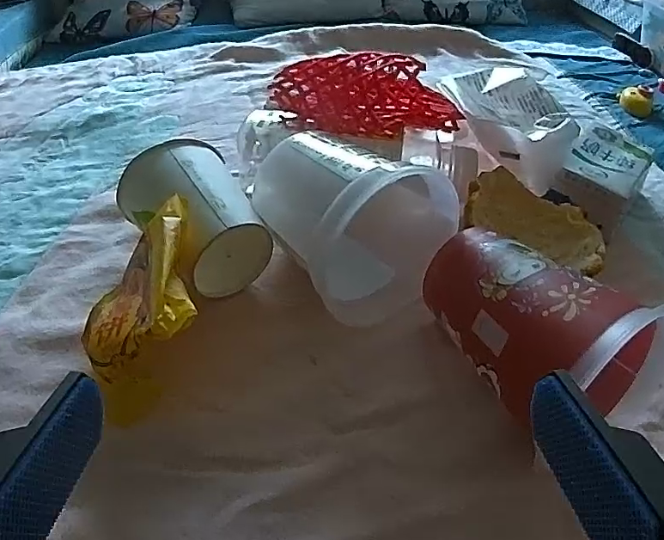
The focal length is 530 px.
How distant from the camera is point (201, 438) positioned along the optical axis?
0.232 meters

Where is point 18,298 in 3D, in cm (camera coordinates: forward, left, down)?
(29.7, 20.0, 2.2)

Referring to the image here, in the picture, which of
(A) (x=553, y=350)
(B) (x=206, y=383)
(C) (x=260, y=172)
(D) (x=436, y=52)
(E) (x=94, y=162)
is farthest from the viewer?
(D) (x=436, y=52)

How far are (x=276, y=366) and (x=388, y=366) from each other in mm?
57

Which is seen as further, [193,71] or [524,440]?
[193,71]

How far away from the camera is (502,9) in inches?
73.05

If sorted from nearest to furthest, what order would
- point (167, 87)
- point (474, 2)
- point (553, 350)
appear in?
point (553, 350), point (167, 87), point (474, 2)

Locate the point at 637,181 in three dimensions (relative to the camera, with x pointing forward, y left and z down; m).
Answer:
(0.338, -0.225, -0.061)

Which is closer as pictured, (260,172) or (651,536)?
(651,536)

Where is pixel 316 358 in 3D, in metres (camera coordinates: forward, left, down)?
(0.271, 0.008, 0.045)

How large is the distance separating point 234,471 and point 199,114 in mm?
360

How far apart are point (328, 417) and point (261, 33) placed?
1.657m

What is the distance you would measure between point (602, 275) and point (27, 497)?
0.339 m

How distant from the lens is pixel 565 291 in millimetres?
205

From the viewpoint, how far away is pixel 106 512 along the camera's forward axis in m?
0.200

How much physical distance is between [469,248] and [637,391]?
127mm

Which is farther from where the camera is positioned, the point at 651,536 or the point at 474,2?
the point at 474,2

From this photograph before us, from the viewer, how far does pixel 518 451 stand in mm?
227

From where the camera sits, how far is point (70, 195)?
0.386 metres

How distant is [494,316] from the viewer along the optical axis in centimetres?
22.0

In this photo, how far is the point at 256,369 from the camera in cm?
26.4

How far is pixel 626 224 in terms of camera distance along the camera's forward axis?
14.31 inches

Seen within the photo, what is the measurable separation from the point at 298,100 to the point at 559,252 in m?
0.193
